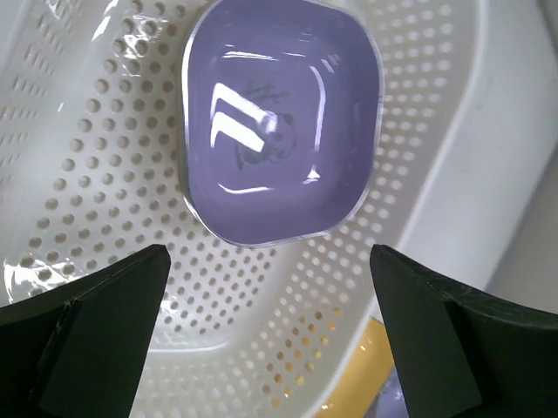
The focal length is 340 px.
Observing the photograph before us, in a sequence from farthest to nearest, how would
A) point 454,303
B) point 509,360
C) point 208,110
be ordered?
point 208,110
point 454,303
point 509,360

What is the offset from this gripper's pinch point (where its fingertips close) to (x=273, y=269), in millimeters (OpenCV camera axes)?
(-1, 31, 139)

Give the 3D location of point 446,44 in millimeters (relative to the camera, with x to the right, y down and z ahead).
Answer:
(116, -119, 236)

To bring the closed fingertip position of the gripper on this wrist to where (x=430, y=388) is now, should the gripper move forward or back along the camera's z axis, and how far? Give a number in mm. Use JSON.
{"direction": "back", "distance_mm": 56}

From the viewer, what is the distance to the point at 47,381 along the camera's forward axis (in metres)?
0.073

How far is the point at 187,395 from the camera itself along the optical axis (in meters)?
0.233

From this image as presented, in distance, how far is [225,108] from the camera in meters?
0.210

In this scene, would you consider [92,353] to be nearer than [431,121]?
Yes

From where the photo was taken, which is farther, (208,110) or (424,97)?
(424,97)

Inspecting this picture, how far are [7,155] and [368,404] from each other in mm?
407

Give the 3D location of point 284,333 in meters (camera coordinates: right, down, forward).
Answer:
(0.003, 0.097, 0.276)

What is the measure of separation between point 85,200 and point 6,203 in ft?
0.119

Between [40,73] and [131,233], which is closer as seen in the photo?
[40,73]

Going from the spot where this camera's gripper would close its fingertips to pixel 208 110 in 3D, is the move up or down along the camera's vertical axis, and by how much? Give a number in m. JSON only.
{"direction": "up", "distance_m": 0.078}

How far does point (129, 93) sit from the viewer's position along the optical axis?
0.193 metres

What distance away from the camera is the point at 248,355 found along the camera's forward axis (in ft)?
0.906

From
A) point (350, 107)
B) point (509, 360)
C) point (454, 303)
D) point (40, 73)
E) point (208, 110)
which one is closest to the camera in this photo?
point (509, 360)

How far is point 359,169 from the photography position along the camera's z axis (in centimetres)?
24.9

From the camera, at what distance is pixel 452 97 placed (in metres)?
0.239

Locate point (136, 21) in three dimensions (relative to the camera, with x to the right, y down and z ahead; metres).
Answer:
(-0.080, -0.106, 0.185)

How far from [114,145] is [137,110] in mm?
25

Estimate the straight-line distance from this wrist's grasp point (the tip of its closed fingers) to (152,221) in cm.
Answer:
10.7

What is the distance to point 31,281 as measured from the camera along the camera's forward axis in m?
0.192

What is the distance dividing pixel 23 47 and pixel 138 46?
3.21 inches

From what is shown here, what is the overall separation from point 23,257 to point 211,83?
0.143 m

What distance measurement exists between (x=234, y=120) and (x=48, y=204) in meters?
0.117

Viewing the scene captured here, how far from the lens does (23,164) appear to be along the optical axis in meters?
0.170
